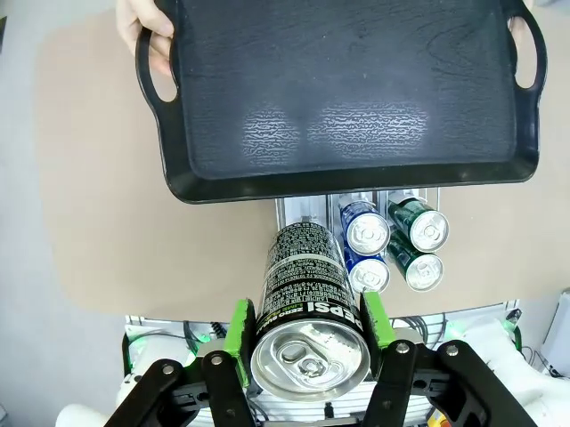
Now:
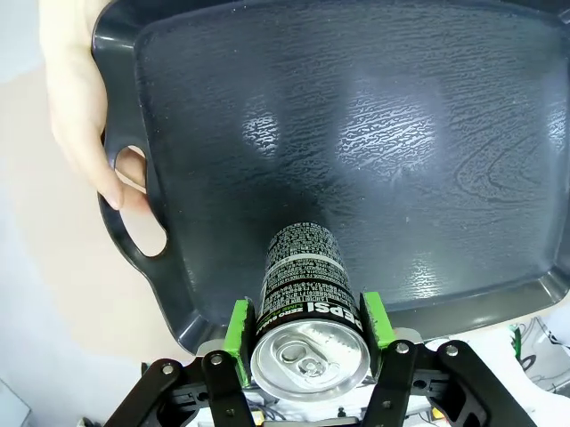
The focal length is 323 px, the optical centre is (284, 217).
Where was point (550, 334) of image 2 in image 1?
[551, 368]
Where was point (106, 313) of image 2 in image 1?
[100, 252]
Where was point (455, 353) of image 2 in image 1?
on the gripper
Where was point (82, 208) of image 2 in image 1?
[101, 137]
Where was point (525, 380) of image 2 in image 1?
[528, 367]
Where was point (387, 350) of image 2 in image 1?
on the gripper
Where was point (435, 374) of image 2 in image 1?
on the gripper
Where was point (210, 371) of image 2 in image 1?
on the gripper
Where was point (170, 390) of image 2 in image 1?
on the gripper
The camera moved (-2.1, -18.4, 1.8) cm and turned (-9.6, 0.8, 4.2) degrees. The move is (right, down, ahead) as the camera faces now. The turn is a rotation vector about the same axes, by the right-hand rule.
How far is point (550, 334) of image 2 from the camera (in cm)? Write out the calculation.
Match in image 1: (551, 368)
Lens distortion: too large to triangulate
Estimated depth ~ 160.1 cm
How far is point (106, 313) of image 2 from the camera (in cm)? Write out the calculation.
Match in image 1: (100, 252)
Lens distortion: too large to triangulate
Estimated depth ~ 53.8 cm
